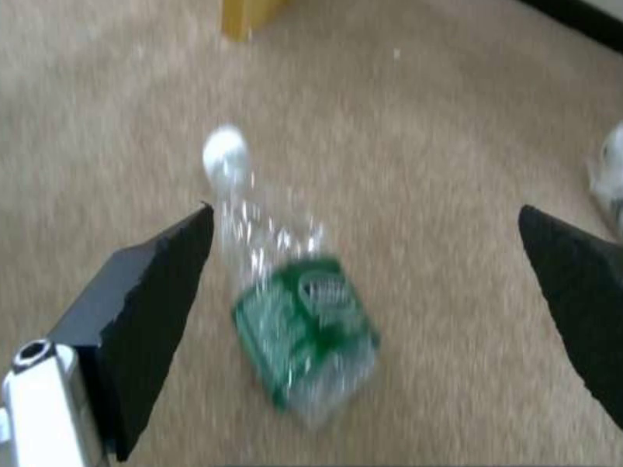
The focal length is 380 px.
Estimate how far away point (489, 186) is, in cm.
40.5
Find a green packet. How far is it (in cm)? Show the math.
Position in the image: (302, 316)
Edges: (249, 357), (356, 294)
Apparent size = sqrt((356 - 249)^2 + (357 - 294)^2) = 124 px
Physical size ≈ 6.9 cm
Depth = focal length * physical size / apparent size = 380 * 6.9 / 124 = 21.1 cm
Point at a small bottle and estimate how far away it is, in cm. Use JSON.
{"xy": [309, 339], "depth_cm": 20.6}
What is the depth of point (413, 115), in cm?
44.3
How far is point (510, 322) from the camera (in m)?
0.303
